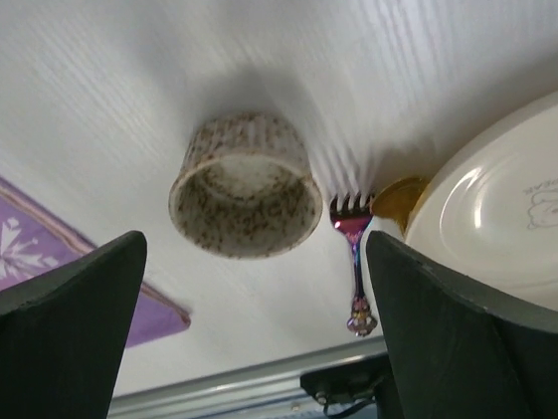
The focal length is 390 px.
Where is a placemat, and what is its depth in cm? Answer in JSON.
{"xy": [6, 240], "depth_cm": 24.4}
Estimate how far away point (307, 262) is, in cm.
27.5
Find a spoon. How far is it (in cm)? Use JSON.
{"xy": [394, 198], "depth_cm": 22.2}
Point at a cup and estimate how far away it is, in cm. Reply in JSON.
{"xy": [240, 185], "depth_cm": 21.8}
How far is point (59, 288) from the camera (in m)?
0.089
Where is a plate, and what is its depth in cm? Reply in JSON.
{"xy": [503, 210], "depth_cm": 23.7}
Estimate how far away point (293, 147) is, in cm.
18.2
